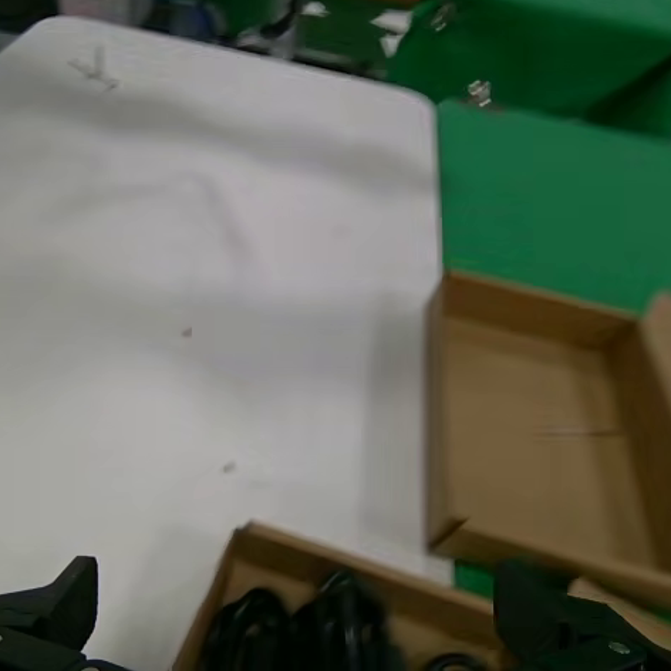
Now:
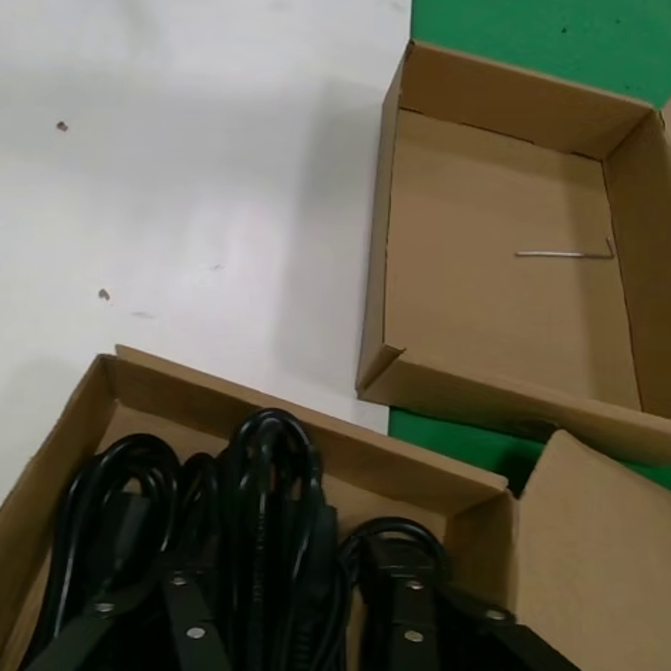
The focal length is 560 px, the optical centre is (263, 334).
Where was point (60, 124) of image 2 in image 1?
[185, 333]
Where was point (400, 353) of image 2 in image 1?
[462, 522]
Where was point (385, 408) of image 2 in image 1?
[451, 562]
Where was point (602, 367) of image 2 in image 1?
[620, 527]
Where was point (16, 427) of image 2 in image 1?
[171, 576]
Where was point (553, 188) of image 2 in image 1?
[565, 375]
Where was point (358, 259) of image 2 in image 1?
[418, 438]
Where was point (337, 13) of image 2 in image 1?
[384, 235]
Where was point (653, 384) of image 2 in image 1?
[664, 543]
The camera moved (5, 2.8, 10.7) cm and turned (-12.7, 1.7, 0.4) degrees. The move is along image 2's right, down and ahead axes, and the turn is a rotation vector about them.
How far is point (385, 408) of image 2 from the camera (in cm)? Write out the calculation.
In image 1: (451, 562)
Lens distortion: small
Corrected for the turn = (451, 562) rotated by (12.7, -1.7, -0.4) degrees = (423, 425)
Shift in x = 423 - 385 = 38 px
Pixels from centre = 423 - 263 = 160 px
Depth = (focal length · move right - pixels from centre · move ahead) / shift = (560 · 5 - 160 · 10.7) / 38 = (2800 - 1712) / 38 = 1088 / 38 = 28.6 cm
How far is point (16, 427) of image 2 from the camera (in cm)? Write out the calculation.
In image 1: (171, 576)
Lens distortion: small
Corrected for the turn = (171, 576) rotated by (12.7, -1.7, -0.4) degrees = (162, 441)
Shift in x = 162 - 16 = 146 px
Pixels from centre = 162 - 263 = -101 px
Depth = (focal length · move right - pixels from centre · move ahead) / shift = (560 · 5 - (-101) · 10.7) / 146 = (2800 - (-1080.7)) / 146 = 3880.7 / 146 = 26.6 cm
